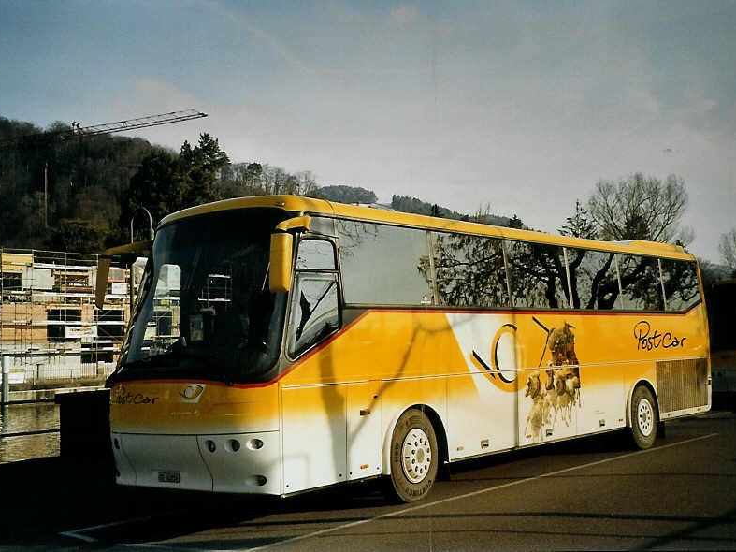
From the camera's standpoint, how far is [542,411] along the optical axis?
12.3 m

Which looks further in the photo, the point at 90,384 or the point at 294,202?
the point at 90,384

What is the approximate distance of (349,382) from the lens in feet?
29.8

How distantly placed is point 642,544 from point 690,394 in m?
9.05

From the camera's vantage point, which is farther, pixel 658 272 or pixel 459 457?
pixel 658 272

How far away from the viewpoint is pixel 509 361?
38.3 ft

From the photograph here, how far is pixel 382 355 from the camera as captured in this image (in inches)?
377

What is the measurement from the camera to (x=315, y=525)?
8.79 meters

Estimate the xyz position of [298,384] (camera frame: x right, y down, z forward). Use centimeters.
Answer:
(-70, 111, 843)

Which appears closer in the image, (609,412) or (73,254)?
(609,412)

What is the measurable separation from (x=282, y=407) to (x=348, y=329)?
4.31 ft

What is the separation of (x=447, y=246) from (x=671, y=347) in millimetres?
6628

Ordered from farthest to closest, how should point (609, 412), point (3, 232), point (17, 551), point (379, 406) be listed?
point (3, 232) > point (609, 412) > point (379, 406) > point (17, 551)

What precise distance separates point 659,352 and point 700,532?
7.56 meters

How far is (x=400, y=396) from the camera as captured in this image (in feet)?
32.1

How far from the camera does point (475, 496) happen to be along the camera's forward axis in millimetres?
10103

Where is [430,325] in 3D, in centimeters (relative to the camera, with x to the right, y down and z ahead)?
(79, 62, 1036)

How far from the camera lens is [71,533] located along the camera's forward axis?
28.7ft

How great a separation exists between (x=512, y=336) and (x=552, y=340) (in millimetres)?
1076

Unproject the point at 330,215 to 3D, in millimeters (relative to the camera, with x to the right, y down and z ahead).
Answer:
(-421, -680, 9329)

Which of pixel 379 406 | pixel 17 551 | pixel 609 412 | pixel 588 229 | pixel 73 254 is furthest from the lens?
pixel 73 254

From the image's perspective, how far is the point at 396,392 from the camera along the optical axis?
972 cm

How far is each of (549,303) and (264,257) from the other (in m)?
5.62
